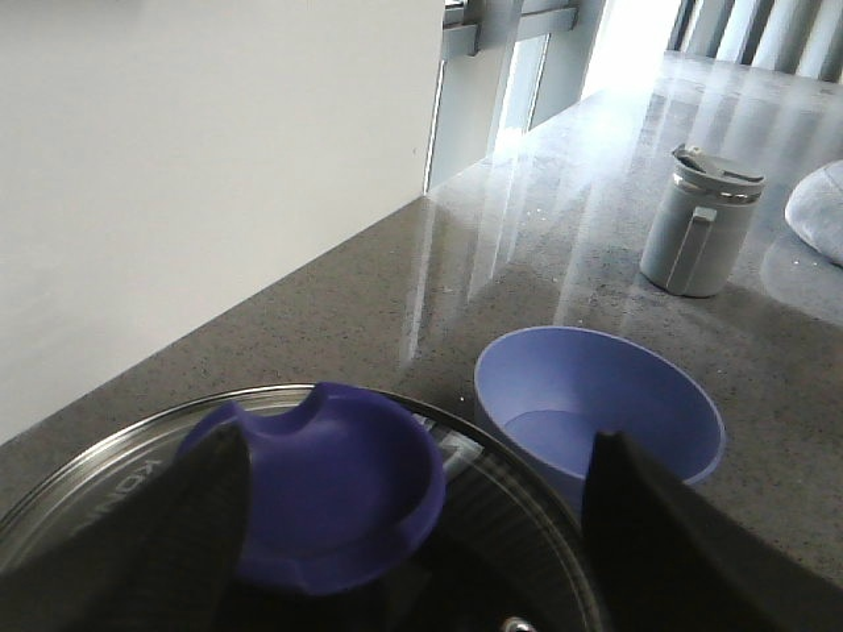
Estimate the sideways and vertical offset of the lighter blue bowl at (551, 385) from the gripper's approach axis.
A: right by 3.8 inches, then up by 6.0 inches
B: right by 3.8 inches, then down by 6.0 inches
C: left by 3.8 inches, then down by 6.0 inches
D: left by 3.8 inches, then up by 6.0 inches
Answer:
B
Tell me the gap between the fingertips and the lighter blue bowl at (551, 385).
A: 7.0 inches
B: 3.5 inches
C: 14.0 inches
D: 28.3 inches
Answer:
C
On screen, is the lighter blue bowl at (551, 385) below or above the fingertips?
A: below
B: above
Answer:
B
